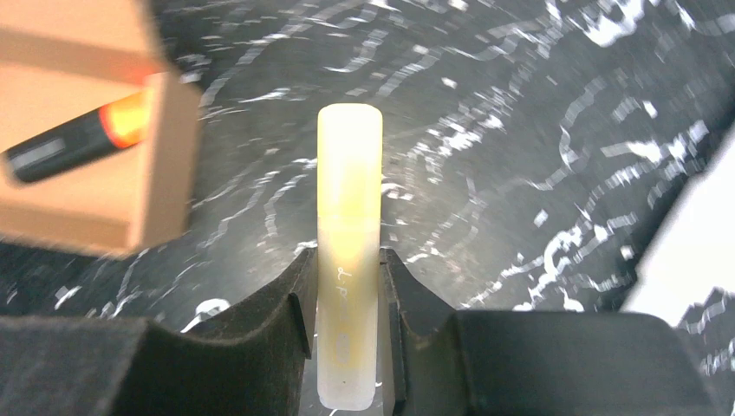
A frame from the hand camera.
<question>Which is further into the scene, the point at (x=281, y=240) or the point at (x=336, y=124)?
A: the point at (x=336, y=124) B: the point at (x=281, y=240)</question>
<answer>B</answer>
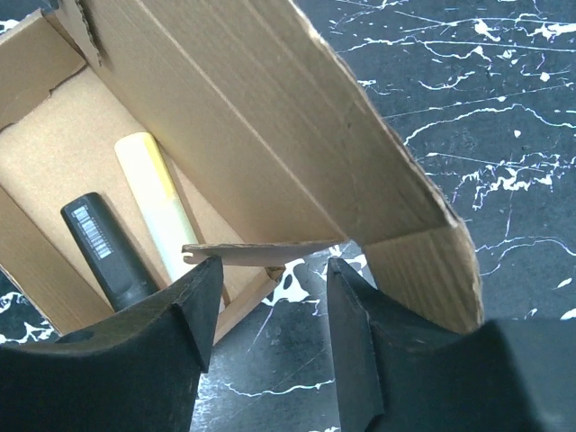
<question>Which is further into the scene, the point at (x=530, y=89) or the point at (x=273, y=399)?
A: the point at (x=273, y=399) B: the point at (x=530, y=89)</question>
<answer>B</answer>
